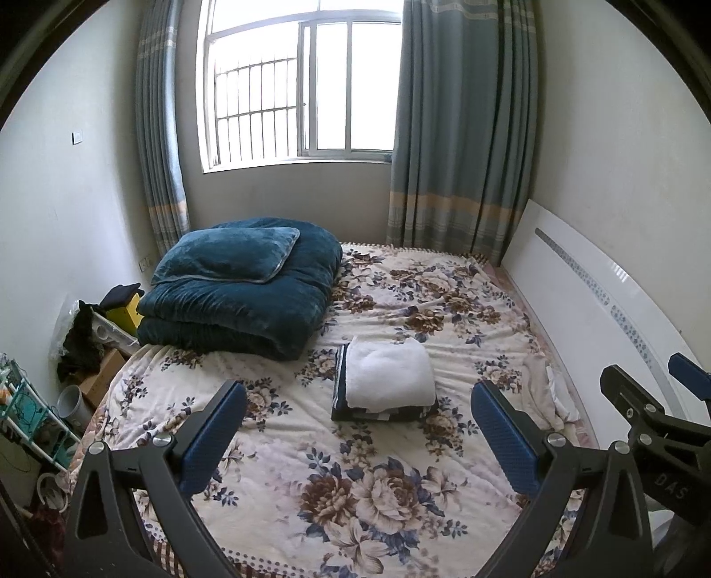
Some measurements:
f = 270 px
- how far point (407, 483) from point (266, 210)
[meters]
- around 1.74 meters
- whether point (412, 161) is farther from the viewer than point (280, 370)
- yep
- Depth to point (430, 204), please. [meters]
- around 1.58 meters
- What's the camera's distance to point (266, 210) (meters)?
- around 1.72 meters
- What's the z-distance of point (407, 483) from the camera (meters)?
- around 0.59 meters
